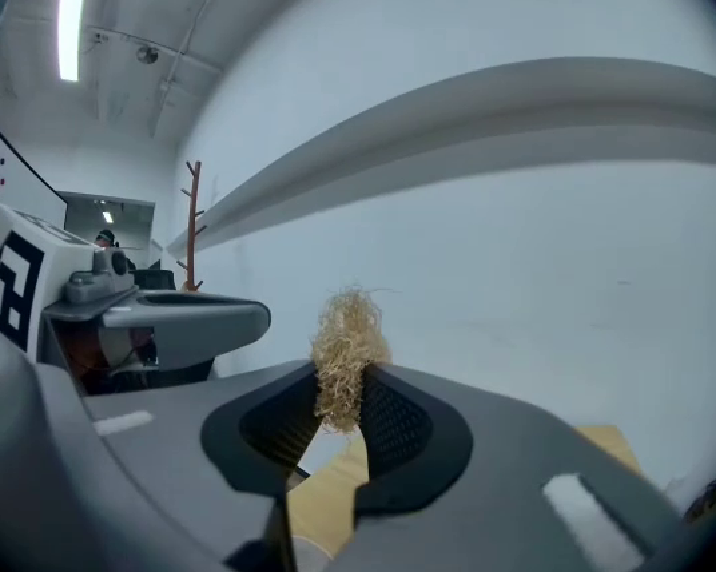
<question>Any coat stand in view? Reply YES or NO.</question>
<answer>YES</answer>
